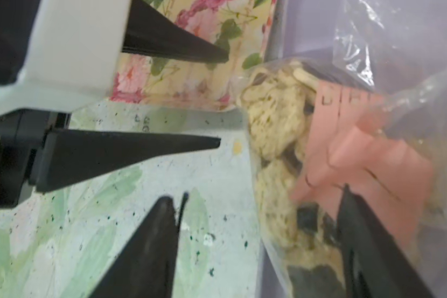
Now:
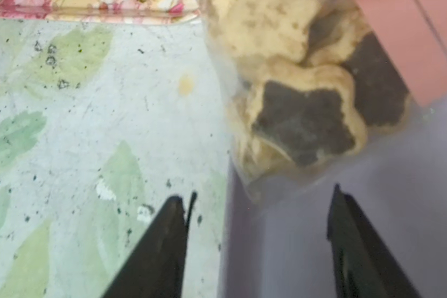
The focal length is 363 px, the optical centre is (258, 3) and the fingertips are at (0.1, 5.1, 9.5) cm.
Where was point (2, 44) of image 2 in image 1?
[112, 117]
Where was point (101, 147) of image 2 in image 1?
[179, 191]
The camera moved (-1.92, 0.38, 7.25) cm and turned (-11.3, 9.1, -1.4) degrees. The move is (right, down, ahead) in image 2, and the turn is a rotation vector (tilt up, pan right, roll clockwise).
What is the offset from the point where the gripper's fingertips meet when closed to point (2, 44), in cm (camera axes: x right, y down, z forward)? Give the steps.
In image 1: (112, 117)
Lens distortion: small
With the camera's turn undone = (112, 117) rotated by (11.3, -9.1, 1.4) degrees = (46, 43)
Disparity in x = 46 − 2 = 44 px
Pixels from centre = 46 − 258 = -212 px
Depth = (focal length × move right − pixels from centre × move ahead) ÷ disparity = (363 × (-1.92) − (-212) × 7.25) ÷ 44 = (-696.96 − (-1537)) ÷ 44 = 840.04 ÷ 44 = 19.1 cm
Right of the camera ≈ -13.5 cm
Down from the camera ≈ 2.0 cm
Offset = (right, down, depth) − fingertips = (-13.5, 2.0, 19.1) − (0.1, 5.1, 9.5) = (-13.6, -3.1, 9.6) cm
Between the fingers? no
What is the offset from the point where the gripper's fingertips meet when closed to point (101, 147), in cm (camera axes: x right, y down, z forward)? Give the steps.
In image 1: (179, 191)
Lens distortion: small, but non-square pixels can throw off triangulation
Depth ≈ 15.3 cm
Right of the camera ≈ -6.6 cm
Down from the camera ≈ 5.7 cm
Offset = (right, down, depth) − fingertips = (-6.6, 5.7, 15.3) − (0.1, 5.1, 9.5) = (-6.7, 0.6, 5.8) cm
Between the fingers? no
